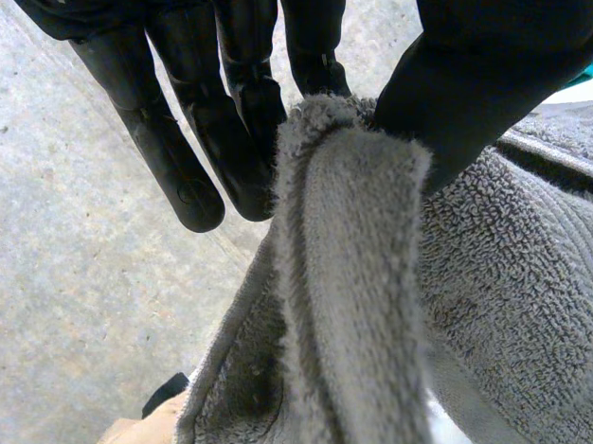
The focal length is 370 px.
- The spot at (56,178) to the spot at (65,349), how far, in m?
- Roughly 0.272 meters.
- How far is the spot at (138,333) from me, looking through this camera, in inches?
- Roughly 24.7 inches.
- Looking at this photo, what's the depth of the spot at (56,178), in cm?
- Roughly 59.4 centimeters.
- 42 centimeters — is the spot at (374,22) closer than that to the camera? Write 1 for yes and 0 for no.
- 0
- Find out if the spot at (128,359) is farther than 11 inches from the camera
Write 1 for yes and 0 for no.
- 1
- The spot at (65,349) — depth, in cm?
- Roughly 58.2 centimeters.
